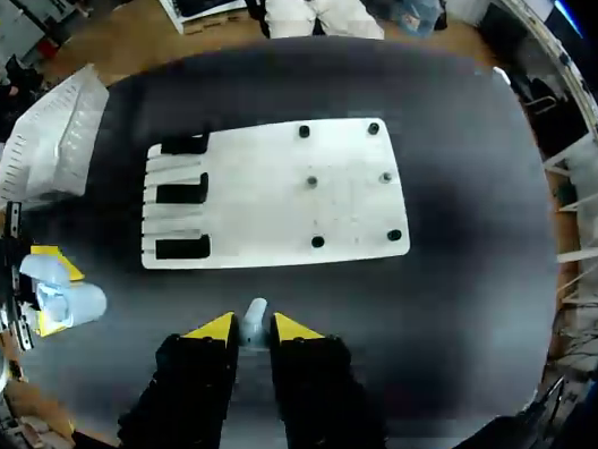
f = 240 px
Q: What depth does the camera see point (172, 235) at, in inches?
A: about 9.4 in
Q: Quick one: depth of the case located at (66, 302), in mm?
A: about 74 mm
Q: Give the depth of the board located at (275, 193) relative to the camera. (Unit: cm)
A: about 24.5 cm
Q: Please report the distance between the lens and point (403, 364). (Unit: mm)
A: about 220 mm
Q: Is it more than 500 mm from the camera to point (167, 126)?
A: no
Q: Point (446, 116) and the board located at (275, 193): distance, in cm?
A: about 26.9 cm
